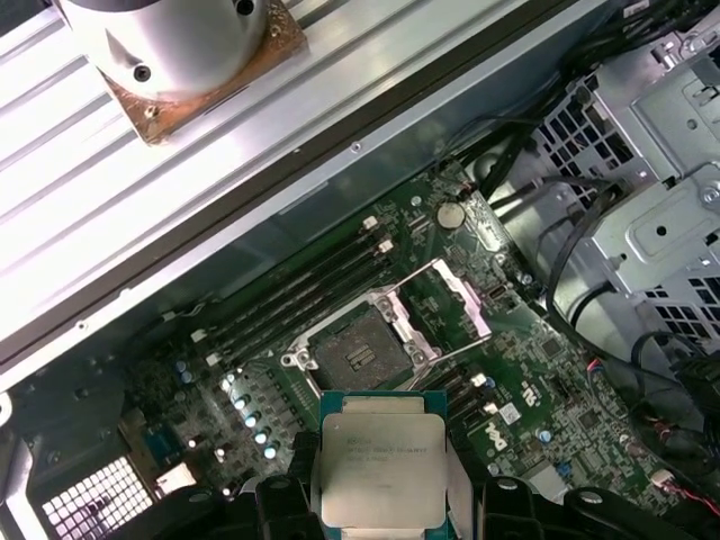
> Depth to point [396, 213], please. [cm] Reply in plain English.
Measured from the camera, point [396, 213] is 33.7 cm away.
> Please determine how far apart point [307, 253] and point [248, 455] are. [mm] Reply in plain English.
In the real scene, point [307, 253] and point [248, 455] are separated by 154 mm, point to point.
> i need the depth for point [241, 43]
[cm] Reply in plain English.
The range from the camera to point [241, 43] is 33.6 cm.
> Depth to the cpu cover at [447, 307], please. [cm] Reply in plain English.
The distance from the camera to the cpu cover at [447, 307] is 33.2 cm.
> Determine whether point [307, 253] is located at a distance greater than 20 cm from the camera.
yes
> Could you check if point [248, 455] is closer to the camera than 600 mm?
yes
